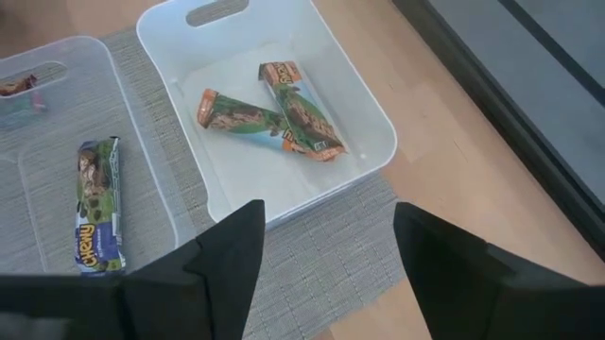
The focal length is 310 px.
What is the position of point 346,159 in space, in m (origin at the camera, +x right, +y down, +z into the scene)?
(0.041, -0.011, 0.287)

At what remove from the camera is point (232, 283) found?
0.07 m

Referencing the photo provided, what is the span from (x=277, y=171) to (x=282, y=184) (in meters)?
0.01

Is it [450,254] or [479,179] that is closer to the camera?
[450,254]

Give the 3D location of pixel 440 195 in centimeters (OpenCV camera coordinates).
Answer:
(12.8, 2.2, 28.5)

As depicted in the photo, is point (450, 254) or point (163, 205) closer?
point (450, 254)

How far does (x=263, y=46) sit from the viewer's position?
323 millimetres

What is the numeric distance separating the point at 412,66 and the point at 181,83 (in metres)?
0.24

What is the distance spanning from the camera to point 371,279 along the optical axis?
0.26 metres

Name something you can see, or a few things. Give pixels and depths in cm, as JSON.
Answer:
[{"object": "white tub", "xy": [275, 105], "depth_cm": 30.6}]

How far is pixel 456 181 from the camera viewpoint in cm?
29.1

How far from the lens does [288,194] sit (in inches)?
10.98

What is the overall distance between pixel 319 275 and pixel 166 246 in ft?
0.44

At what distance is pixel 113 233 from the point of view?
24.8cm

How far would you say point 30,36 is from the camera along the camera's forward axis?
32.7cm

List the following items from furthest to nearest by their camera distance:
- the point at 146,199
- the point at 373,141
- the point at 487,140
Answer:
the point at 487,140, the point at 146,199, the point at 373,141

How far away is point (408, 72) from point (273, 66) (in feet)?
0.48

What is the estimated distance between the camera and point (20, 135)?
291 millimetres
